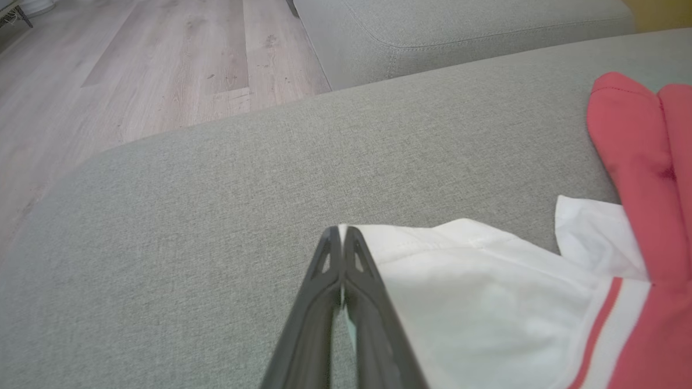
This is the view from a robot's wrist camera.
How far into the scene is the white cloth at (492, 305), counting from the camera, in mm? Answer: That's 122 mm.
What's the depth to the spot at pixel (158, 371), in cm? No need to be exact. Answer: Looks like 14 cm.
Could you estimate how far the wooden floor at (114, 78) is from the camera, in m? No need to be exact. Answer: Roughly 1.19 m from the viewpoint.
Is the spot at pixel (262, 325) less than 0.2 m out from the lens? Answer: Yes
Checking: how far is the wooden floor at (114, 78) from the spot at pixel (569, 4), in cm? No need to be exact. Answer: About 155 cm, straight-line.
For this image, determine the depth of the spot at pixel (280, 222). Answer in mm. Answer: It's about 199 mm away.
